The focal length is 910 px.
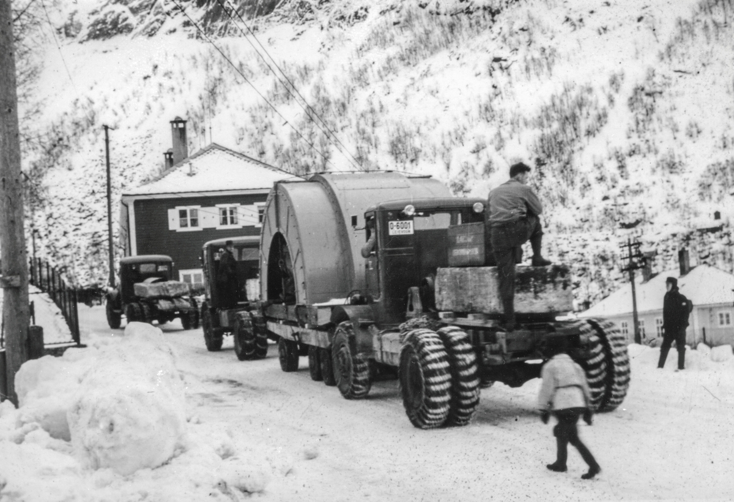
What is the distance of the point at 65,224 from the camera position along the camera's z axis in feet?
217

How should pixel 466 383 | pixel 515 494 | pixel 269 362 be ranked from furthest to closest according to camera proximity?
pixel 269 362, pixel 466 383, pixel 515 494

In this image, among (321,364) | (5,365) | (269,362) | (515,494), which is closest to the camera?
(515,494)

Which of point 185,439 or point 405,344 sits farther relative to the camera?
point 405,344

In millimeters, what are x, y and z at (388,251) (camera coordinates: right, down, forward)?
(314, 13, 13109)

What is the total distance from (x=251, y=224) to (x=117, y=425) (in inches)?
1731

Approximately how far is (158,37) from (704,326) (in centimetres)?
5460

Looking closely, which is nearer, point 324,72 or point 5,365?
point 5,365

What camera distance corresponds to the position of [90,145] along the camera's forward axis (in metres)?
71.5

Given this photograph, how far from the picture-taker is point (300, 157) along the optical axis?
67.1 metres

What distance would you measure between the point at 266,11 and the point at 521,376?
205 feet

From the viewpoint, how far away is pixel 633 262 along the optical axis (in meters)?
36.5

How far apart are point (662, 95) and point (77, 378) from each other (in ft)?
135

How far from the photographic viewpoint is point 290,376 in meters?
16.8

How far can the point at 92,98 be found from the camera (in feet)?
244

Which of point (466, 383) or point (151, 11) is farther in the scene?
point (151, 11)

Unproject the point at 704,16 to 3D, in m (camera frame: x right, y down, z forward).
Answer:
(16.01, -11.11, 42.91)

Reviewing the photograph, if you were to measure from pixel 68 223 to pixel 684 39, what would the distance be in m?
44.0

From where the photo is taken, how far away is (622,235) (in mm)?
39594

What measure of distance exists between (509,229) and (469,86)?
51.0m

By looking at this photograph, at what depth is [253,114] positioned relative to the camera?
75.6 metres

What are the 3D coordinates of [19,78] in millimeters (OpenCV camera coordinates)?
(-7883, -3917, 20531)

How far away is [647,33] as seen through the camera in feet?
172
